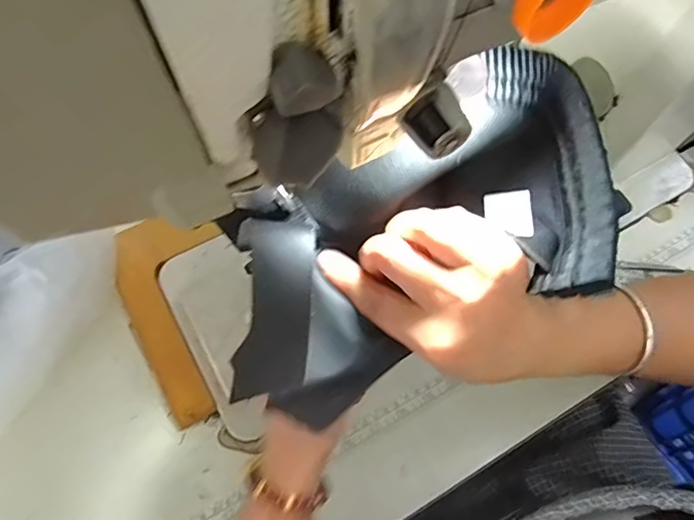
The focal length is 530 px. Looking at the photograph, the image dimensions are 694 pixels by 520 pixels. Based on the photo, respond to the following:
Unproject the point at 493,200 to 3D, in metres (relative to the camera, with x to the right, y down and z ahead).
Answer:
(0.091, -0.037, 0.322)

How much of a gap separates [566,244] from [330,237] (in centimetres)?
13.7

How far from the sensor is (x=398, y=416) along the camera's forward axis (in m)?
0.433

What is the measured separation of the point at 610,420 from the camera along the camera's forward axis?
56.3 centimetres

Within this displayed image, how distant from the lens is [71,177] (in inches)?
6.12

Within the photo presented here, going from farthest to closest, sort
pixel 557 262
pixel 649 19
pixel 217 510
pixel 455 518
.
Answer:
1. pixel 455 518
2. pixel 217 510
3. pixel 649 19
4. pixel 557 262

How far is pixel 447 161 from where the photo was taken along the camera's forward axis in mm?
271

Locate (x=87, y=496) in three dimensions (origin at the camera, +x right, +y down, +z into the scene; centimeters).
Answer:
(-19.7, 18.1, 42.1)

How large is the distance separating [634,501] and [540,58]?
0.247 metres

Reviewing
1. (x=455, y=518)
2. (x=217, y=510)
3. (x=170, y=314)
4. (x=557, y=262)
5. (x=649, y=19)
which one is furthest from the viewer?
(x=455, y=518)

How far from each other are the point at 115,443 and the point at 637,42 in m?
0.487

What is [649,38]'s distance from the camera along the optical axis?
330 millimetres

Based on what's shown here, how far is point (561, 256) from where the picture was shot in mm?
294

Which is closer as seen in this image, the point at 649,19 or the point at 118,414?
the point at 649,19

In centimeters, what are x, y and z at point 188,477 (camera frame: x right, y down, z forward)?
(-12.3, 17.0, 42.5)

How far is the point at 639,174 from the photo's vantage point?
1.691ft

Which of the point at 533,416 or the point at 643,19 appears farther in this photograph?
the point at 533,416

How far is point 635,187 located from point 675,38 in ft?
0.737

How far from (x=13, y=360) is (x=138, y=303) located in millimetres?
96

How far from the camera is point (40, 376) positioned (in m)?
0.434

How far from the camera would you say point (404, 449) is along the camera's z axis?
0.422 metres

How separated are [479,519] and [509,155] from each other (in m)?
0.400
